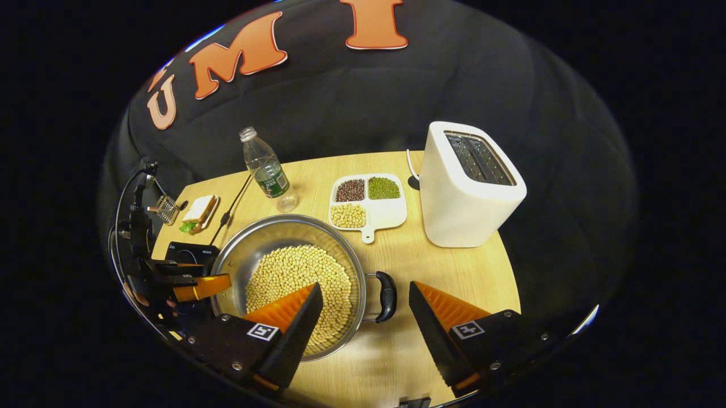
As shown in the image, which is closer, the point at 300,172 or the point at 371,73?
the point at 371,73

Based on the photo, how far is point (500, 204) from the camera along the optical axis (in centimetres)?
16.9

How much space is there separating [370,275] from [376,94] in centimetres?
43.2

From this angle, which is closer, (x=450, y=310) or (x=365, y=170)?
(x=450, y=310)

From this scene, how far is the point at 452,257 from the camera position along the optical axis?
277 millimetres

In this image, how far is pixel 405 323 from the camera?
215 millimetres

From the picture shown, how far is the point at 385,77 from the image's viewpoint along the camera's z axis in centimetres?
30.4

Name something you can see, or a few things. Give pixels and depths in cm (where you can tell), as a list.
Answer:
- pot [266, 238]: 28.4 cm
- cooktop [187, 252]

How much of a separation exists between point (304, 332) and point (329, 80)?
18.81 inches

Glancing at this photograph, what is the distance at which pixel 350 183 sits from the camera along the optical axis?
389 mm

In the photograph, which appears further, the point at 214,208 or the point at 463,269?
the point at 214,208

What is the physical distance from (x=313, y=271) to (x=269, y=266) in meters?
0.086

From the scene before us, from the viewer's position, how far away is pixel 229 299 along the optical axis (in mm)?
203

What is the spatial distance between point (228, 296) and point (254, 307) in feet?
0.166

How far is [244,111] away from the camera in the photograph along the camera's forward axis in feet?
1.174

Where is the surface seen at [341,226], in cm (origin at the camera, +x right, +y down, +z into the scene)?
(-3.9, 3.7, 32.1)

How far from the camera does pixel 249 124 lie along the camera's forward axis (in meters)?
0.403

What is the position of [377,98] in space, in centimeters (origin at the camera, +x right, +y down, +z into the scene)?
(3.3, -29.8, 36.1)
